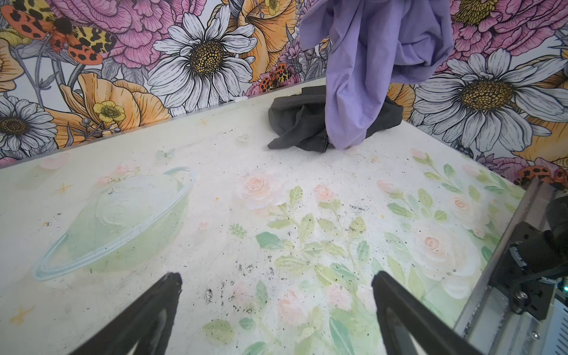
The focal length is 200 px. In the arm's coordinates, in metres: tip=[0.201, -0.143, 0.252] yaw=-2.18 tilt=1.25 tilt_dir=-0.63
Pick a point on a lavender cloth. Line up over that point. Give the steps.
Lavender cloth: at (391, 38)
Going straight down, the gripper lands at: (263, 349)
Offset right in the picture: about 0.189 m
Offset up in the picture: about 0.341 m
Picture right, in the arm's axes = (cos(yaw), sin(yaw)) = (cos(-2.18), sin(-2.18)) = (-0.572, -0.820)
Picture up, in the arm's axes = (-sin(yaw), cos(yaw)) = (0.820, -0.572)
Move = offset right * picture right + offset up * picture up = 0.189 * (-0.572, -0.820) + 0.341 * (0.820, -0.572) = (0.172, -0.350) m
Goal = tip + move = (0.201, -0.143) + (0.172, -0.350) = (0.373, -0.493) m
Length of the move = sqrt(0.172^2 + (-0.350)^2) = 0.390 m
Lined up already (within 0.02 m)? 0.390 >= 0.02, so no
